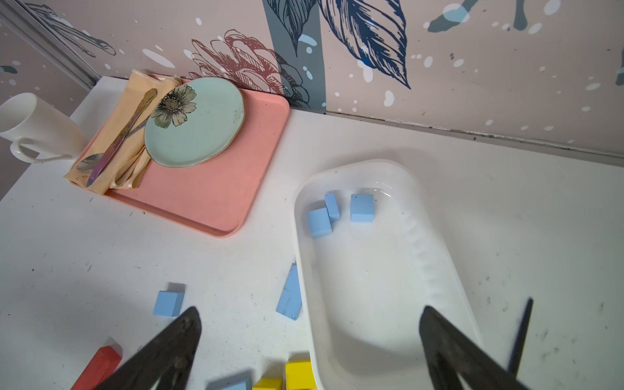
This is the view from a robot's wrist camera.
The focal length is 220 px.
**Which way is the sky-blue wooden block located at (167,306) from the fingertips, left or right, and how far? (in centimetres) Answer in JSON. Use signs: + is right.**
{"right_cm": -19.8}

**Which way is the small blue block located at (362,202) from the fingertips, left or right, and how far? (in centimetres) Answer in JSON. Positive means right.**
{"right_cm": 7.0}

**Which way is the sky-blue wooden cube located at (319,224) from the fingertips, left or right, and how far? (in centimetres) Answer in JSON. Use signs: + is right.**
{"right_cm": 1.1}

